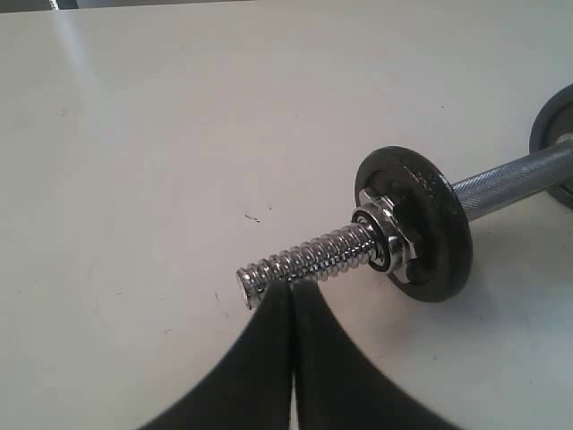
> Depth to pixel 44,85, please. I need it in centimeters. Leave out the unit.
45.9
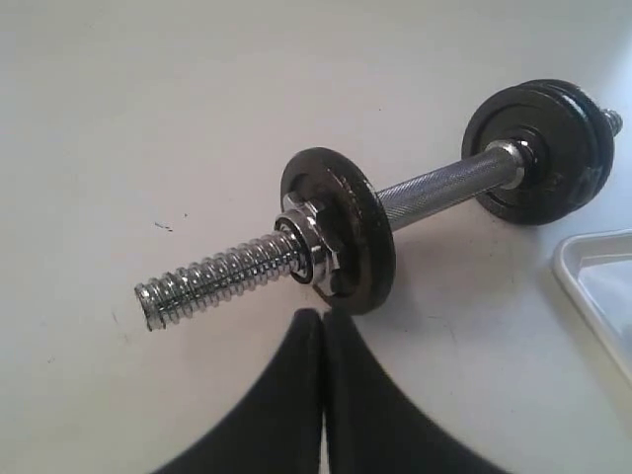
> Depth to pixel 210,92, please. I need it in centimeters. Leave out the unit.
41.2
